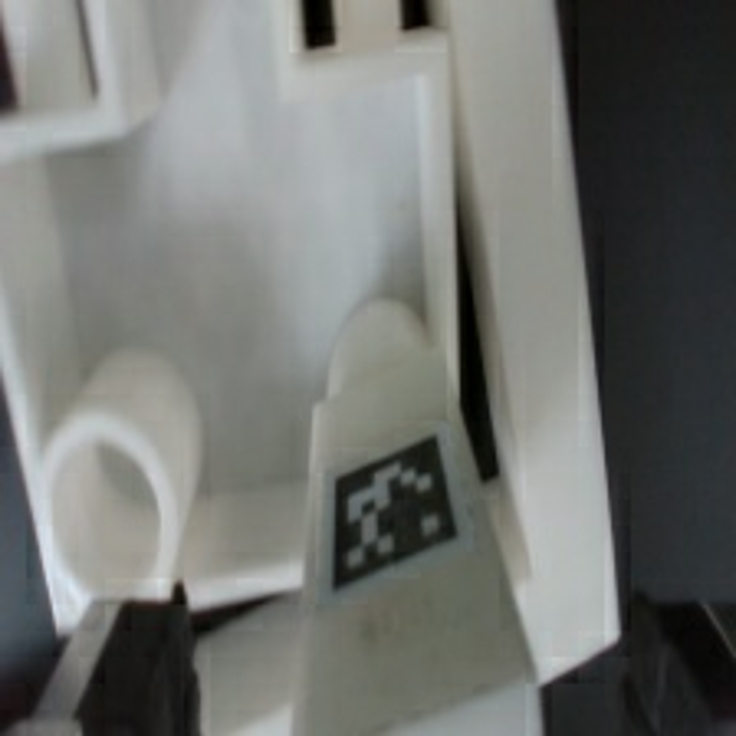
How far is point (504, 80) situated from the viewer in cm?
10.8

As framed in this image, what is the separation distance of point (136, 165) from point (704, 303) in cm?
16.0

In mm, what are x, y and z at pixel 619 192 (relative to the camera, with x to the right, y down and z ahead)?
(68, -26, 144)

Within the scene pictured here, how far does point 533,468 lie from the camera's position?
0.13 metres

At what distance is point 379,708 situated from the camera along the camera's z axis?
65 mm

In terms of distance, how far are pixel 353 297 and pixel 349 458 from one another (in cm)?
4.8

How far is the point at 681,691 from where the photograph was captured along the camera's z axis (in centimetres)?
7.3

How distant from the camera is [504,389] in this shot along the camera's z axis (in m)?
0.13

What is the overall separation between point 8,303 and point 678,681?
13.9 cm

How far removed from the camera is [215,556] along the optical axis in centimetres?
14.2

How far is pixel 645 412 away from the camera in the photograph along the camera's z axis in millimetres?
159

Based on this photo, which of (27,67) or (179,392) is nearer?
(27,67)

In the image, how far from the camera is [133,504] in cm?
14.7

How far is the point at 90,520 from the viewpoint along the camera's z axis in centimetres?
13.7

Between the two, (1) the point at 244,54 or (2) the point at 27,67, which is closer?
(2) the point at 27,67

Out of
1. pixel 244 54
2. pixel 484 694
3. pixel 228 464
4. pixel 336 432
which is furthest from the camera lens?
pixel 228 464

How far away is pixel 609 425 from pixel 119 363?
0.14 metres

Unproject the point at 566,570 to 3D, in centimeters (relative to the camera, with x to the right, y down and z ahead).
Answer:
(4.9, 3.0, 13.2)

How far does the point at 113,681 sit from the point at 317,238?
8.4 centimetres

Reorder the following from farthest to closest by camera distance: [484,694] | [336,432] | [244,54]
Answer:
[244,54], [336,432], [484,694]

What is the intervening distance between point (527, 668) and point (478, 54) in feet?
0.23

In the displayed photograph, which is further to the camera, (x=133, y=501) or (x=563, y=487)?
(x=133, y=501)

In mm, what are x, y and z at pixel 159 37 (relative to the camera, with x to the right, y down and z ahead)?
(-52, -45, 127)
